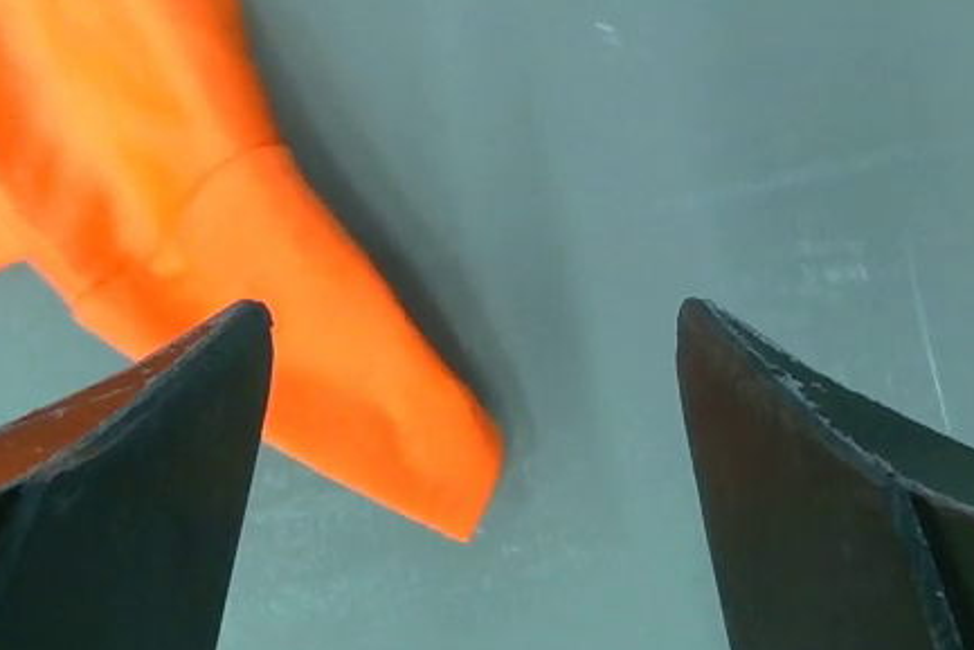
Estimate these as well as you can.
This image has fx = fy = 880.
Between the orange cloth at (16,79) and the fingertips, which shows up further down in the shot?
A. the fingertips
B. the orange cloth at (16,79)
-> A
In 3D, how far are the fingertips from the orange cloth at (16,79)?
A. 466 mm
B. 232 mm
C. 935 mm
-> B
